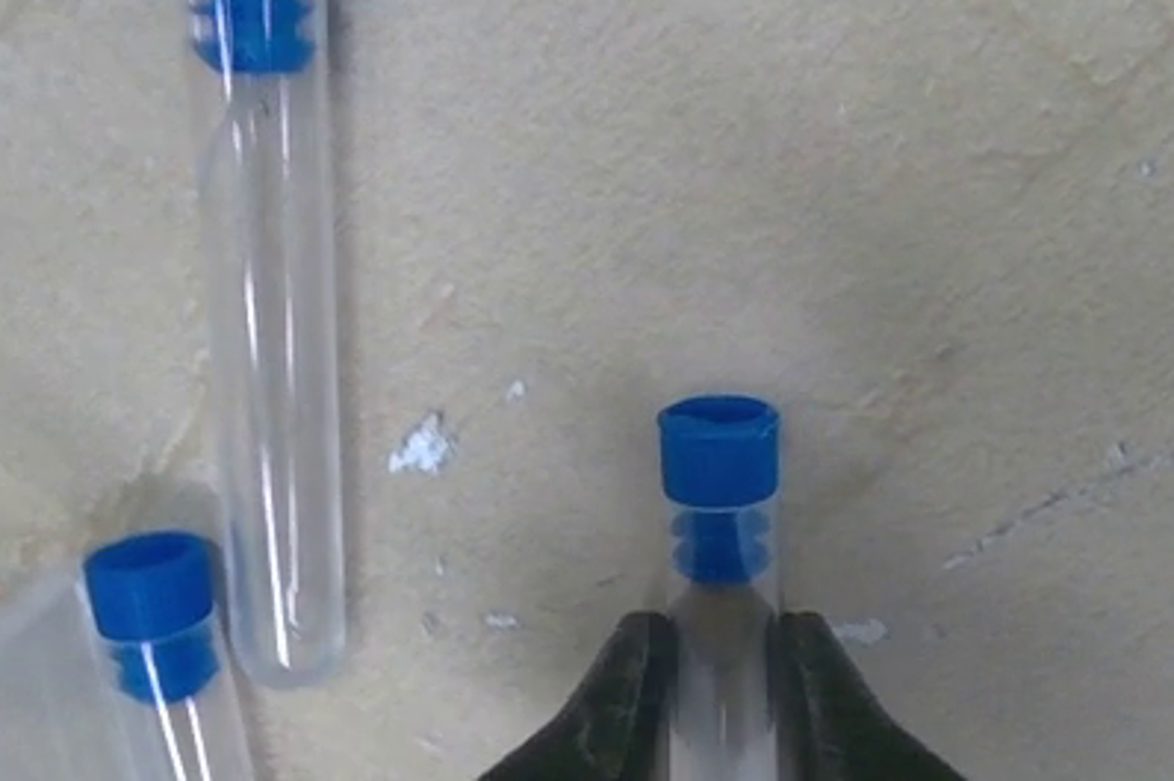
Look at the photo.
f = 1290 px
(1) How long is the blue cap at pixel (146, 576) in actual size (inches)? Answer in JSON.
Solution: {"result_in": 0.7}
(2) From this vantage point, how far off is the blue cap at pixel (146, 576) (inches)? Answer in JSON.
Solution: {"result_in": 5.4}
